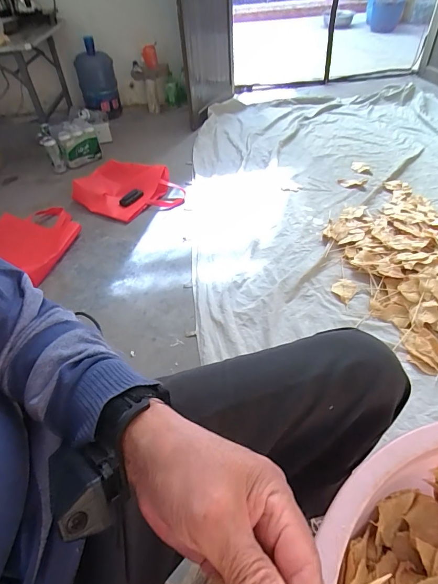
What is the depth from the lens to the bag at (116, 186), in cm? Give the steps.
Opposite edges: (72, 187), (184, 198)
Physical size across the view: about 47.2 cm
Apparent size = sqrt((184 - 72)^2 + (198 - 187)^2) = 113 px
Focal length: about 350 px
Depth = focal length * physical size / apparent size = 350 * 47.2 / 113 = 146.2 cm
